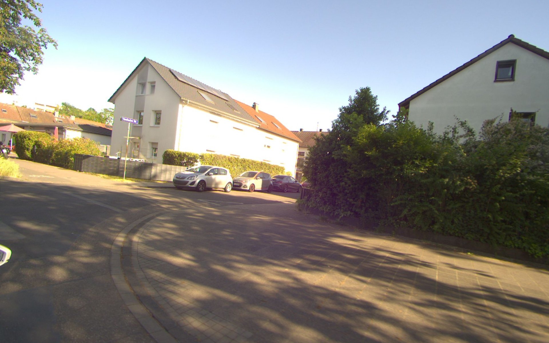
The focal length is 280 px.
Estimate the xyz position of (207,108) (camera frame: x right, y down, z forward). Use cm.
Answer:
(-622, -617, 2554)

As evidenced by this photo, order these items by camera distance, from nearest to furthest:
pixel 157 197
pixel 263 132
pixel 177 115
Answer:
1. pixel 157 197
2. pixel 177 115
3. pixel 263 132

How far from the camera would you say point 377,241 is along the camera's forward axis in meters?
7.06

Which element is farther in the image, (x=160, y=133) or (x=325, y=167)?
(x=160, y=133)

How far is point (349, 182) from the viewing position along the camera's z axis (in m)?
8.73

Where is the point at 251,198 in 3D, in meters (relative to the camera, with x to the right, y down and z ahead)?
(-1.40, 1.05, 16.00)

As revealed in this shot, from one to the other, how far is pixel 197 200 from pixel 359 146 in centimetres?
721

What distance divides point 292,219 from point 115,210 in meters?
5.09

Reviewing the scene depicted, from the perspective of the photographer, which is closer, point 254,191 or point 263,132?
point 254,191

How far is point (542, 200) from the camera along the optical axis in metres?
6.60

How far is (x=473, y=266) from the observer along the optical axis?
223 inches

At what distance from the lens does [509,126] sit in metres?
7.18

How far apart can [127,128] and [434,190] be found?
91.3ft

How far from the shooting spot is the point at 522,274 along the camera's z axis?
18.0 ft

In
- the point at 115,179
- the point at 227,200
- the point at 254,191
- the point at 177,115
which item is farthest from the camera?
the point at 177,115

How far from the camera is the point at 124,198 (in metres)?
9.92

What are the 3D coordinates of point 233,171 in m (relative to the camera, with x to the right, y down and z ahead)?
(-3.42, -0.58, 22.93)

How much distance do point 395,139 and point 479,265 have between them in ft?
11.5

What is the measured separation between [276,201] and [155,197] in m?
7.35

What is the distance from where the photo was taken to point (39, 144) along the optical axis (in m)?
21.5

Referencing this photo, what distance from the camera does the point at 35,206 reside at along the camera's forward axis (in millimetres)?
6805

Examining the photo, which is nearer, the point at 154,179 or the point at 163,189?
the point at 163,189

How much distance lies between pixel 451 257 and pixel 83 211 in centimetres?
867
